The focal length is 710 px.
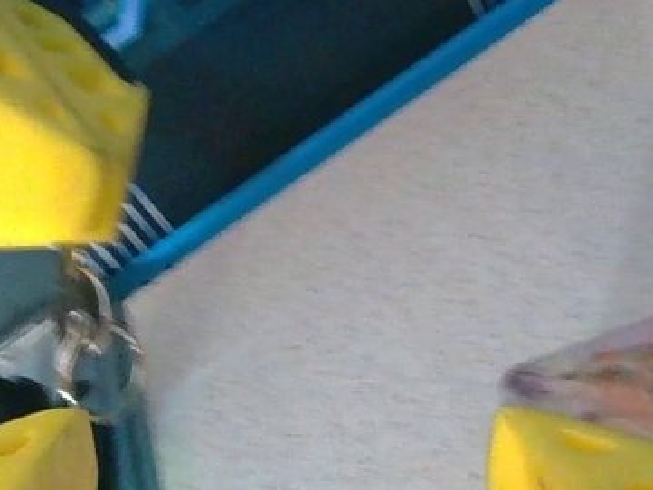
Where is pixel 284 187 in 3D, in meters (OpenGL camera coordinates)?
(-0.045, 0.062, -0.754)

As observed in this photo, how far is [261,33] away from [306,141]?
13.6 centimetres

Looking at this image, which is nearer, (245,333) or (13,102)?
(13,102)

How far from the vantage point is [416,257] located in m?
0.569

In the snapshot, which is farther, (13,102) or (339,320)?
(339,320)

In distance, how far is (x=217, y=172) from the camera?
2.583 ft

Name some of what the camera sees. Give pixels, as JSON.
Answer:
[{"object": "ring", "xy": [85, 348]}]

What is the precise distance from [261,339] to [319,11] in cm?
36.1

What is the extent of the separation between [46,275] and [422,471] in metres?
0.504

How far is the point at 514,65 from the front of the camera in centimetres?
68.9

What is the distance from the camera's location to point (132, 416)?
0.594 meters

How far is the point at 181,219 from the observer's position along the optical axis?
2.621 ft

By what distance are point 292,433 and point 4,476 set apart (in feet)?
1.463

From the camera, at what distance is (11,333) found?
78.8cm

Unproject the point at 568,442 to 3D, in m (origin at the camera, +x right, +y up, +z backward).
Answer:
(0.027, -0.022, -0.083)

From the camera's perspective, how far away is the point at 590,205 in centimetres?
52.2

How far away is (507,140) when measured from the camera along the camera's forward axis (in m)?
0.618

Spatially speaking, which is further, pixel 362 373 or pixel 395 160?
pixel 395 160
